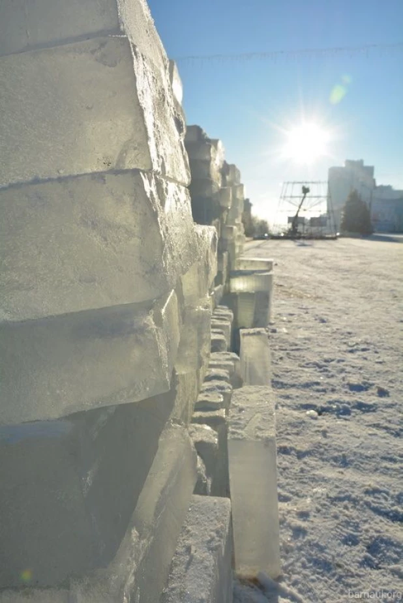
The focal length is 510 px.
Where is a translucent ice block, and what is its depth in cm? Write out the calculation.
Pixel: (254, 481)
Edges: (250, 386), (257, 573)
Span in pixels = √((257 - 250)² + (573 - 386)²) = 187 px
Physical span ≈ 65.0 cm
Distance from the camera = focal length × physical span / span in pixels = 510 × 65.0 / 187 = 177.3 cm
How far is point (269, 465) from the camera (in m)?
1.72
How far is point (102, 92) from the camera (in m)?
1.31
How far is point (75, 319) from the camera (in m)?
1.33
